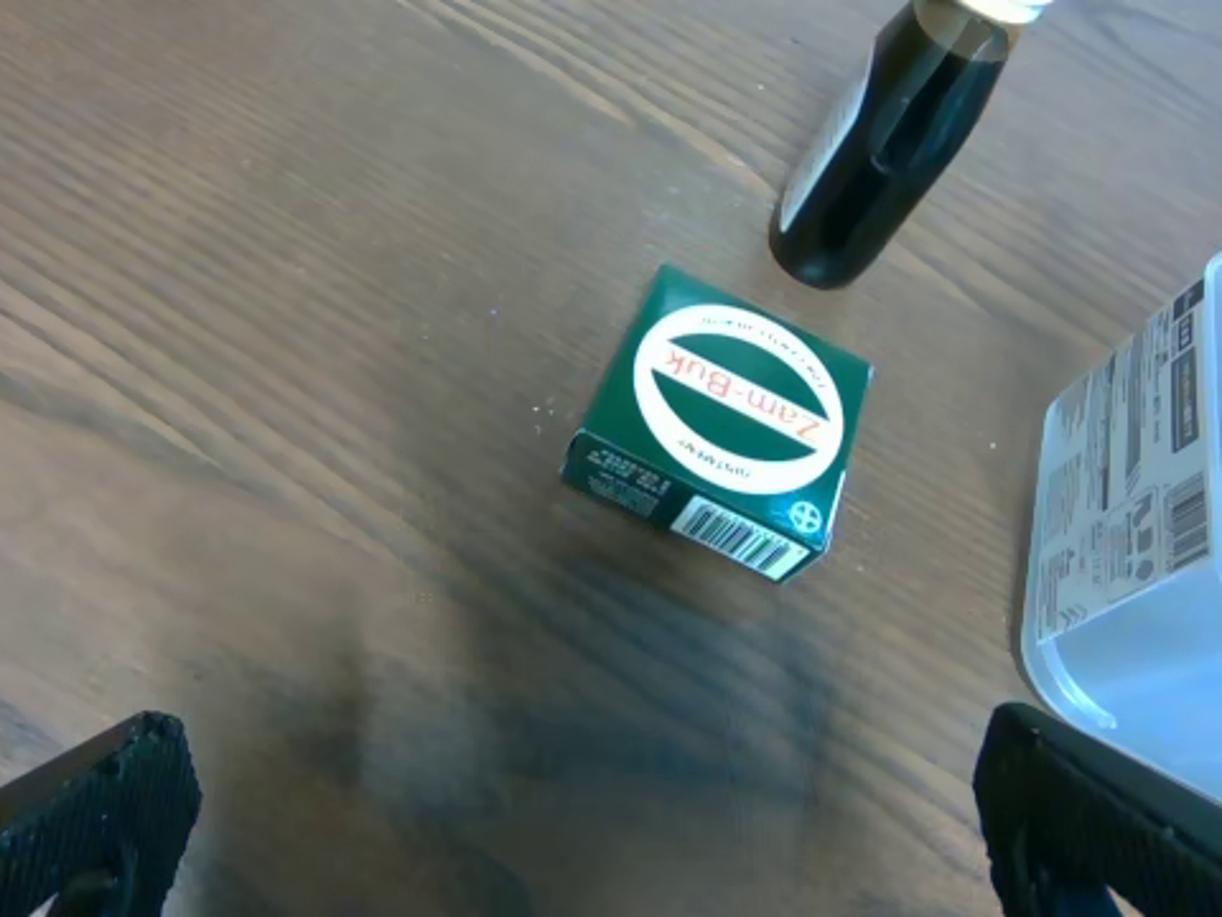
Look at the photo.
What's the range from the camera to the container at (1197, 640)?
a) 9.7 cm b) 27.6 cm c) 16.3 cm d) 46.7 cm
c) 16.3 cm
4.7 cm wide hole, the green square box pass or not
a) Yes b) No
b) No
